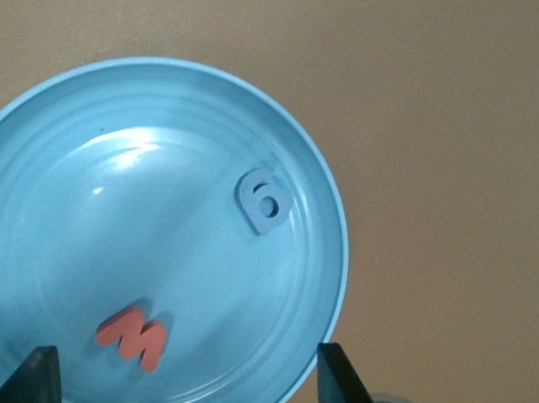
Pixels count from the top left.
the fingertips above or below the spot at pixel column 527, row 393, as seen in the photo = above
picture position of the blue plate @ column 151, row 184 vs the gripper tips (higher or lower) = higher
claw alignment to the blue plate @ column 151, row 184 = left by 2.3 cm; up by 5.6 cm
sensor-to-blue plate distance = 22.6 cm
